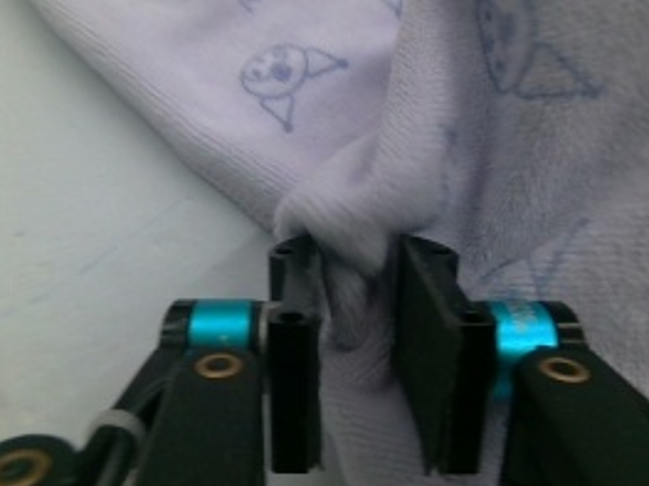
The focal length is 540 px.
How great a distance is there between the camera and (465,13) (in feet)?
0.374

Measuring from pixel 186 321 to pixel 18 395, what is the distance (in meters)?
0.062

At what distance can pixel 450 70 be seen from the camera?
0.116 m

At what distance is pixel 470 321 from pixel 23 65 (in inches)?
5.88

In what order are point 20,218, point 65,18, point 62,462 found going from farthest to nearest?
point 65,18, point 20,218, point 62,462

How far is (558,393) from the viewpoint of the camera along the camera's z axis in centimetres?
6.7

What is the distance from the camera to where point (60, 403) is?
0.117 m

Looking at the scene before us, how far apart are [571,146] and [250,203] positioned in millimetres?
74

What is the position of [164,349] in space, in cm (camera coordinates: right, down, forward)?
(-2.4, 1.6, 8.0)

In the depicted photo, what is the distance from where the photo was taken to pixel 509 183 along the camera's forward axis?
11.2cm

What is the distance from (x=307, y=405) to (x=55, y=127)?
0.379ft

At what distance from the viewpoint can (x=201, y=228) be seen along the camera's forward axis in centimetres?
13.7

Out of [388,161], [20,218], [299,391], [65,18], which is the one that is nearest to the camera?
[299,391]

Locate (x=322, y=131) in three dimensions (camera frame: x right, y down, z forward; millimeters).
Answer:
(-1, -29, 143)

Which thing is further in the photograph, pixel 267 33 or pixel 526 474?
pixel 267 33

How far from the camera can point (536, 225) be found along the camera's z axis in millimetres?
107

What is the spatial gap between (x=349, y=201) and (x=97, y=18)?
112mm

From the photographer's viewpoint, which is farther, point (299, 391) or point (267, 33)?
point (267, 33)

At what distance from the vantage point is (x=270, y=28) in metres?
0.167

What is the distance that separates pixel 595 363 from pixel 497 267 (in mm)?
41

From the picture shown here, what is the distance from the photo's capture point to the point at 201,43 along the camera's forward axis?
0.163m

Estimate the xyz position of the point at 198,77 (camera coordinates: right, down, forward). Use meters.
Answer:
(-0.037, -0.048, 0.156)

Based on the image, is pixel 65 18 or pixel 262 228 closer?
pixel 262 228
